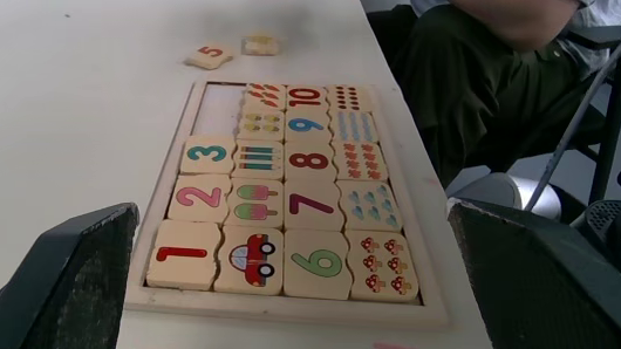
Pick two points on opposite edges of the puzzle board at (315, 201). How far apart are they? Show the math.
True size ≈ 13.1 cm
Edge pixels: (153, 195), (412, 206)
Size in the image = sqrt((412 - 153)^2 + (206 - 195)^2) = 259 px
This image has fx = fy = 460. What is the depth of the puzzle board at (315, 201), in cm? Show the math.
Depth = focal length * true size / size in the image = 460 * 13.1 / 259 = 23.3 cm
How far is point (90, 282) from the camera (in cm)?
7.3
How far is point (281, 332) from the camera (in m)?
0.175
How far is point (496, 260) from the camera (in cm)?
8.4
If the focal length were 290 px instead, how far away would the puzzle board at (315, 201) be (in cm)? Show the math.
Depth = focal length * true size / size in the image = 290 * 13.1 / 259 = 14.7 cm
